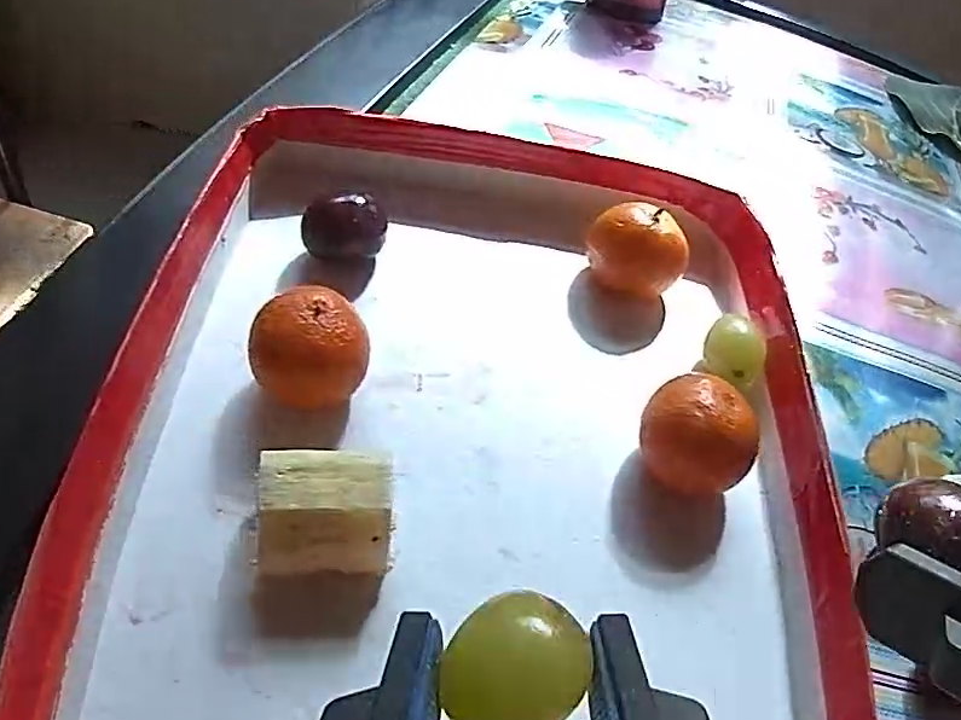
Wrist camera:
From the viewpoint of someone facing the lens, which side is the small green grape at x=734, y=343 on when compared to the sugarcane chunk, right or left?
Left
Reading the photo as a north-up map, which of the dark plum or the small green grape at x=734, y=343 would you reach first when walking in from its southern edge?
The small green grape
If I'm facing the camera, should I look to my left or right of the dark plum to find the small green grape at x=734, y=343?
Left
